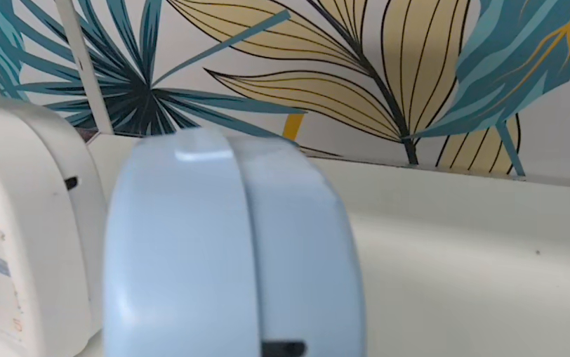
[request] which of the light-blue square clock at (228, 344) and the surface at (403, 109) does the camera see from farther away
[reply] the surface at (403, 109)
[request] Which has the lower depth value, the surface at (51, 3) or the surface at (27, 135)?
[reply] the surface at (27, 135)
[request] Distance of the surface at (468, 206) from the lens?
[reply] 23.6 cm
